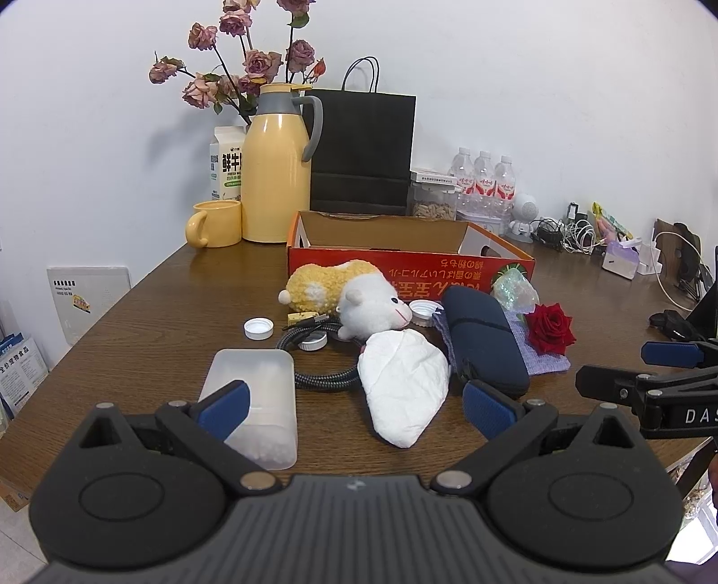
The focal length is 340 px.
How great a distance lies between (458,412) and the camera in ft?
0.822

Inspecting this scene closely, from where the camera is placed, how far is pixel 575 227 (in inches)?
32.58

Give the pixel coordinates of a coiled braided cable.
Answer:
[321, 355]

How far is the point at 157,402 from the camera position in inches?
8.95

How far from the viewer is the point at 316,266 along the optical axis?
35.0 cm

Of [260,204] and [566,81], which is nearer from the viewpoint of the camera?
[260,204]

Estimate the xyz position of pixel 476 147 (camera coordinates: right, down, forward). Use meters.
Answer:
(0.324, -0.414, 0.803)

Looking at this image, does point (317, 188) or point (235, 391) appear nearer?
point (235, 391)

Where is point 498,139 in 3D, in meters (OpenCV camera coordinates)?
(0.391, -0.444, 0.793)

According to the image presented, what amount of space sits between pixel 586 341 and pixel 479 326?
20.5 centimetres

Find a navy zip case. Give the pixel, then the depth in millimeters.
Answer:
[487,342], 279 millimeters

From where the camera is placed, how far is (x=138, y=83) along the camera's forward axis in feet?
2.127

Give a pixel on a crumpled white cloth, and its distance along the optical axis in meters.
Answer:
[404,382], 0.247 meters

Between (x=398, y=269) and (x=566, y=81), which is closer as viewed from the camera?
(x=398, y=269)

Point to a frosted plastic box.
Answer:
[256,391]

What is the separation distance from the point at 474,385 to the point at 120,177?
3.450 feet

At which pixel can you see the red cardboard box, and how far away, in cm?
[413, 265], 39.0 cm

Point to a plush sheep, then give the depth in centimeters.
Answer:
(350, 299), 28.0 centimeters

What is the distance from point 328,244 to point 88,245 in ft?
2.834

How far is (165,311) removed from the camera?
0.359 m

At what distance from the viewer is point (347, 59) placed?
689mm

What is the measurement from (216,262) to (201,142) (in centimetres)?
46.4

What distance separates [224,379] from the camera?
21.1cm
